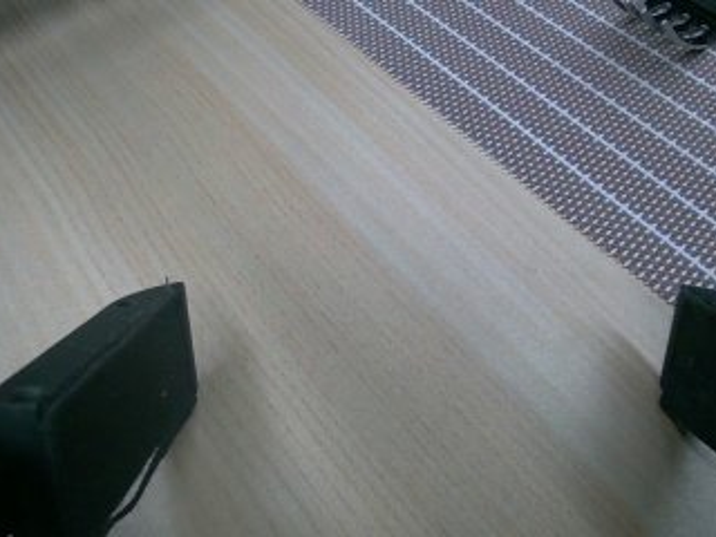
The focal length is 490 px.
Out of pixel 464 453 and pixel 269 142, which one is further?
pixel 269 142

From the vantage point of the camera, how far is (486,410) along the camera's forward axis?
93mm

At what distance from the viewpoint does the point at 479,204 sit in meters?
0.114

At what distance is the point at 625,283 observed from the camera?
104 mm

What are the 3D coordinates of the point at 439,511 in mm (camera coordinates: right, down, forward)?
(15, 43, 86)

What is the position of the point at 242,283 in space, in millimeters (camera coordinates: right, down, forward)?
(-25, 3, 108)

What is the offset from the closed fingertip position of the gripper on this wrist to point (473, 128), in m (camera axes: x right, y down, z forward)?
(0.015, -0.043, 0.013)

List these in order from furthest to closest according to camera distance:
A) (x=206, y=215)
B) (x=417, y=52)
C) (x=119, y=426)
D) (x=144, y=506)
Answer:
(x=417, y=52)
(x=206, y=215)
(x=144, y=506)
(x=119, y=426)

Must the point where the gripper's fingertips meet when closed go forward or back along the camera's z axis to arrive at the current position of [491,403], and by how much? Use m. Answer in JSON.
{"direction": "back", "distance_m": 0.018}

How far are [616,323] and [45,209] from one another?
0.133 metres

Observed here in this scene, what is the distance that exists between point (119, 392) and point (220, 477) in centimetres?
3.5

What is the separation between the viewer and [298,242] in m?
0.112

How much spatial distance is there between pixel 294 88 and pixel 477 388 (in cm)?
9.2

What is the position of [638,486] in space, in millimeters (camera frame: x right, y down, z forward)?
(51, 40, 86)

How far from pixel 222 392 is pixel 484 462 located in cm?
5.2

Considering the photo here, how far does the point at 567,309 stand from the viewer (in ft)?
0.333

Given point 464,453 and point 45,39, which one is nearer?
point 464,453

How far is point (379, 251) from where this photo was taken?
0.361 feet

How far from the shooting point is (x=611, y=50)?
135 mm

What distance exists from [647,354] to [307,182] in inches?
3.33

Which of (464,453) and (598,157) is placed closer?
(464,453)

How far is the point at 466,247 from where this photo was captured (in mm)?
110

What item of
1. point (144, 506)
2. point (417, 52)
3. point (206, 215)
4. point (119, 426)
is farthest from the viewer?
point (417, 52)

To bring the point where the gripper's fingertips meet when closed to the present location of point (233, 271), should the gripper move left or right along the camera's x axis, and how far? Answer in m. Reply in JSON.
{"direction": "left", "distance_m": 0.042}

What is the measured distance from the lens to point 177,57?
141 mm

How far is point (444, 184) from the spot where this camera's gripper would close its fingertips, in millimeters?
28
